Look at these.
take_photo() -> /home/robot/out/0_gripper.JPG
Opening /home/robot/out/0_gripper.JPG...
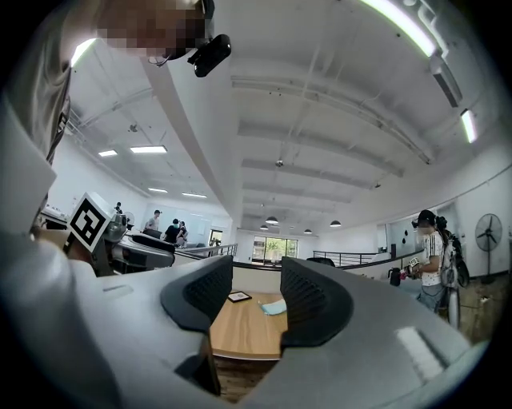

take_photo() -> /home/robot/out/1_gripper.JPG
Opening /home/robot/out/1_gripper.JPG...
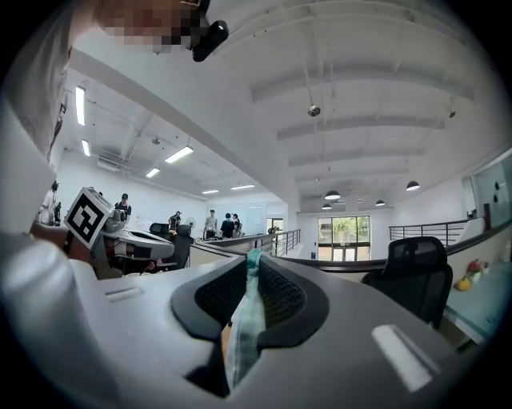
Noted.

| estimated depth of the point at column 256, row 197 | 5.99 m |
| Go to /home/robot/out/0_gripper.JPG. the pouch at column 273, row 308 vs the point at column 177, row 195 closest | the pouch at column 273, row 308 |
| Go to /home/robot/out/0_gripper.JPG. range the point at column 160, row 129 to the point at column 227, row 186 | 2.43 m |
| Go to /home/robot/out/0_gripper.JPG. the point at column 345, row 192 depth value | 4.87 m |
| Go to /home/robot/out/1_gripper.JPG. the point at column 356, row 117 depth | 2.18 m |
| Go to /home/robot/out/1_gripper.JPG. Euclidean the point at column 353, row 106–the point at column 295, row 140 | 1.81 m |
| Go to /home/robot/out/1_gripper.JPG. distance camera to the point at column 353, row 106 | 1.87 m |
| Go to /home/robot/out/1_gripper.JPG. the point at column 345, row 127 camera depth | 2.38 m |
